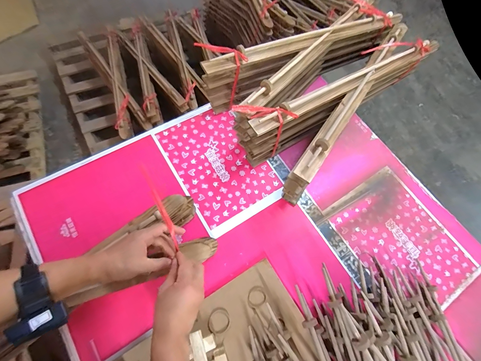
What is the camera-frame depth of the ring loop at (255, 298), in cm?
63.1
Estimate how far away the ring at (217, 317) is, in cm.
60.3
